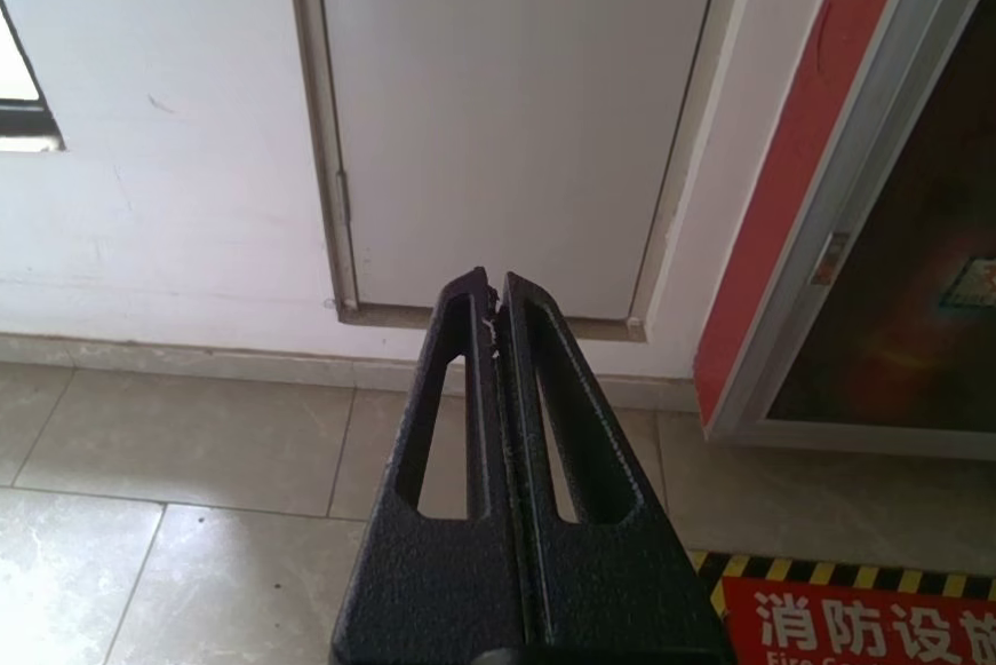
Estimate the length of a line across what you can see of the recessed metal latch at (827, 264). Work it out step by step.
Actual size ≈ 7.8 cm
Opposite edges: (819, 285), (842, 231)
Size in the image = √((842 - 819)² + (285 - 231)²) = 59 px
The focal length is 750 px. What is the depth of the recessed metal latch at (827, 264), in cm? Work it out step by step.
Distance from the camera = focal length × actual size / size in the image = 750 × 7.8 / 59 = 99.2 cm
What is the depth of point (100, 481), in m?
1.36
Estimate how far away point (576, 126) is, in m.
1.08
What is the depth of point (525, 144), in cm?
111.4
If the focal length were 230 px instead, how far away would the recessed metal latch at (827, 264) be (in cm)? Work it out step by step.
Distance from the camera = focal length × actual size / size in the image = 230 × 7.8 / 59 = 30.4 cm
